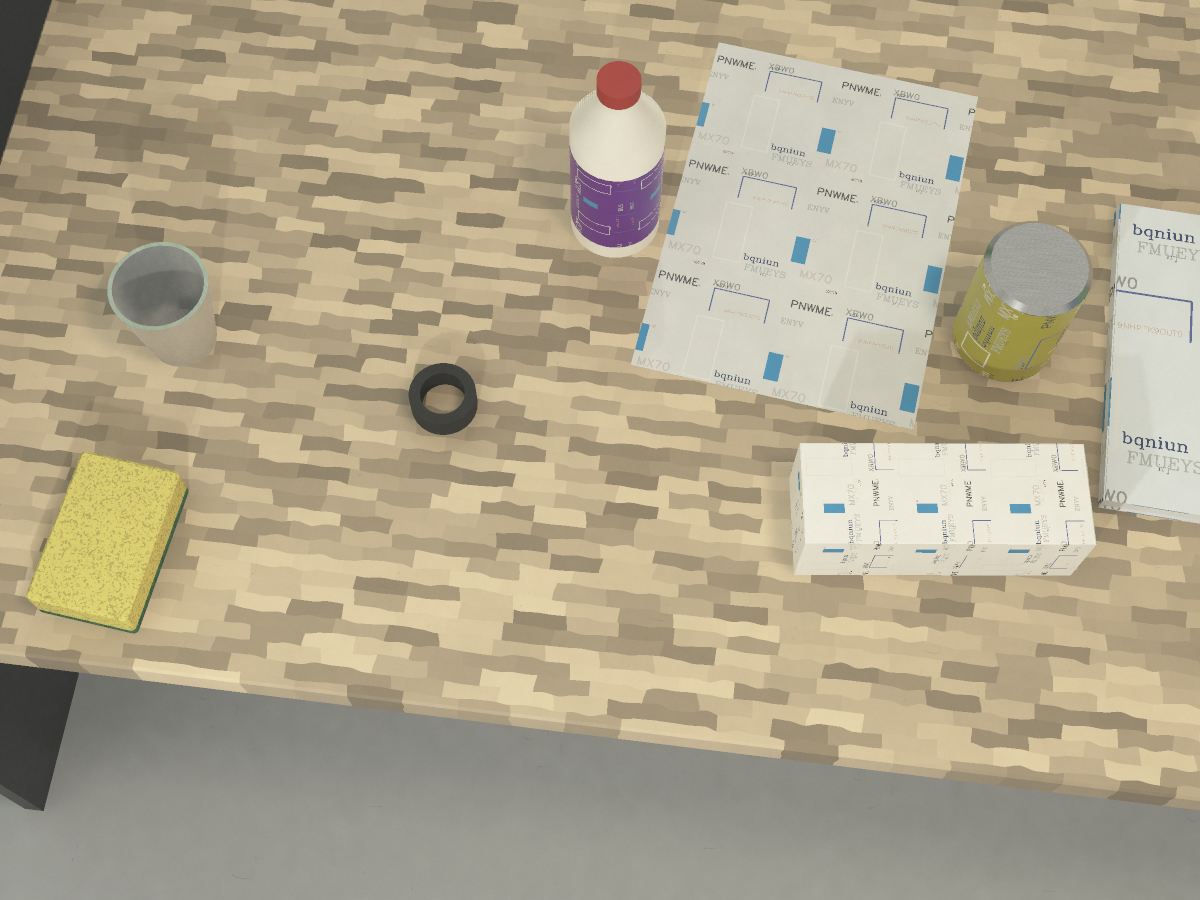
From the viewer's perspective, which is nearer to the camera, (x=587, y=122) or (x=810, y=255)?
(x=587, y=122)

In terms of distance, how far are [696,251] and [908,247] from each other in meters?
0.16

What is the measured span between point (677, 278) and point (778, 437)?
0.15m

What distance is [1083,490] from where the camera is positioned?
1.08 metres

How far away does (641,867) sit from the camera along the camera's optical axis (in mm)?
1655

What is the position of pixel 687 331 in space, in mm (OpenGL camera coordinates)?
(65, 88, -1203)

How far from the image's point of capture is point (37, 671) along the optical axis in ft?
5.29

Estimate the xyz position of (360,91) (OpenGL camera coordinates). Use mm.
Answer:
(-189, 283, -1285)

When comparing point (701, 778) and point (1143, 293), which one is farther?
point (701, 778)

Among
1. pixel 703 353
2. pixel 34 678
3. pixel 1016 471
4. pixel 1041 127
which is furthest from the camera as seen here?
pixel 34 678

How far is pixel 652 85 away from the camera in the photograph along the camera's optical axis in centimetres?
128.9

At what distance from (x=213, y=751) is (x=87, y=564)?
25.65 inches

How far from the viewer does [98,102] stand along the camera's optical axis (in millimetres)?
1279

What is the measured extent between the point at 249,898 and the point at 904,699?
2.725 feet

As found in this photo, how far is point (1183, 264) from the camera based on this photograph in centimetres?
121.1

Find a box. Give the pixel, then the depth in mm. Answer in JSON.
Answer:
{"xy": [940, 509], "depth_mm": 1079}

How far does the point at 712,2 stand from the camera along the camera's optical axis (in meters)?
1.32

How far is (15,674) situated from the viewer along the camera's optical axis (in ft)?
5.11
